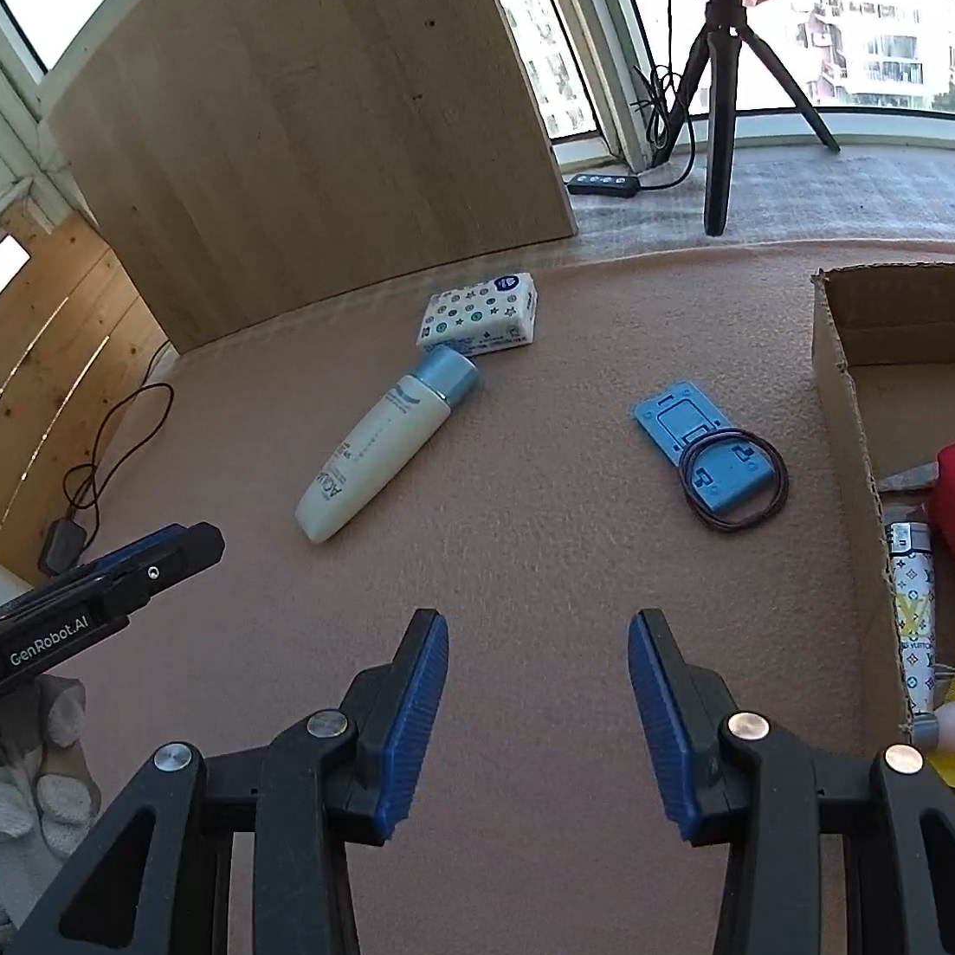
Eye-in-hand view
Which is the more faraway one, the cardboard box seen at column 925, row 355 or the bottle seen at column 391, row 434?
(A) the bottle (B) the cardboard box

(A)

